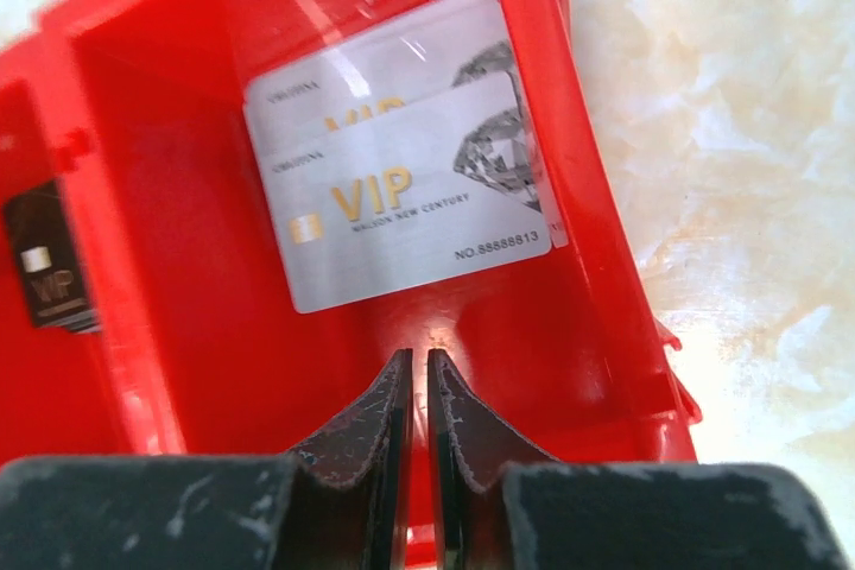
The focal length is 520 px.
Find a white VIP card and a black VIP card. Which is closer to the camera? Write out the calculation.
White VIP card: pixel (403, 196), depth ≈ 15.7 cm
Black VIP card: pixel (46, 264), depth ≈ 20.3 cm
Depths: 15.7 < 20.3
Closer: white VIP card
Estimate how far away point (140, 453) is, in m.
0.13
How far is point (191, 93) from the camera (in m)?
0.16
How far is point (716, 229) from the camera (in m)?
0.16
